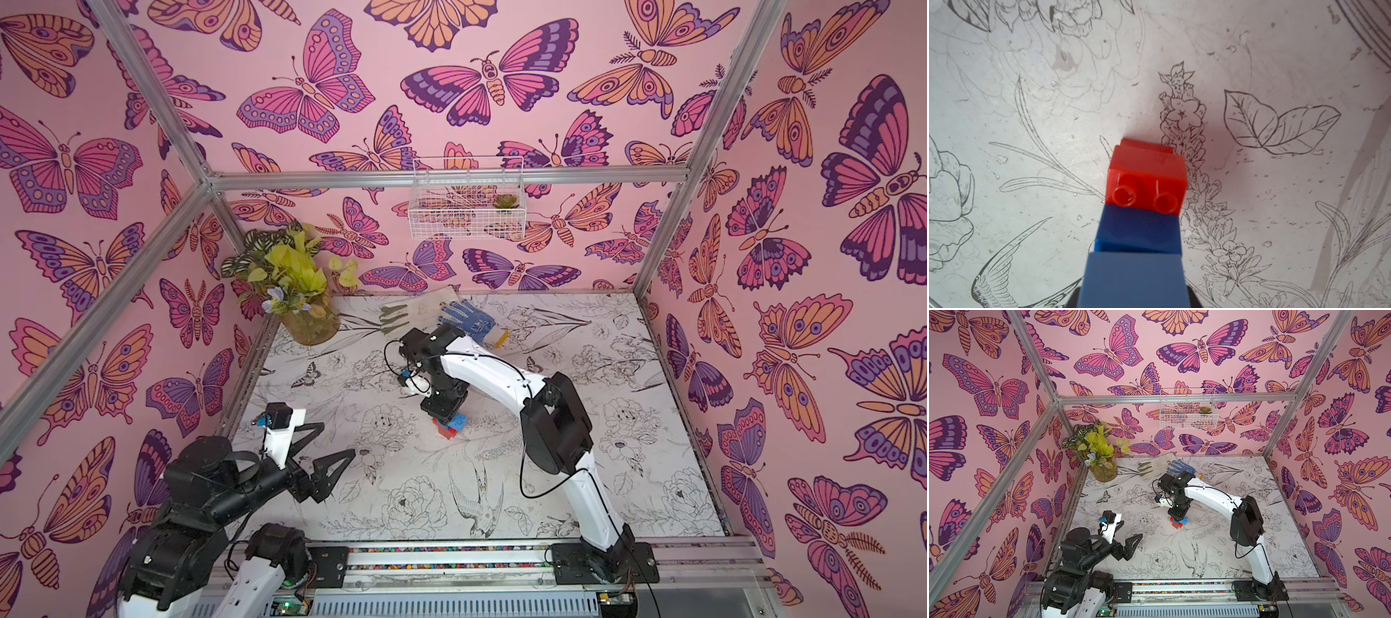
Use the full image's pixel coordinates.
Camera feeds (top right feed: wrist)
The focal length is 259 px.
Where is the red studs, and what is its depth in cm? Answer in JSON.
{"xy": [1146, 178], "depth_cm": 10.3}
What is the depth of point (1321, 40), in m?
0.130
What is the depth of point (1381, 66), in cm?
13.4
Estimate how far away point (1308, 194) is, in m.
0.168
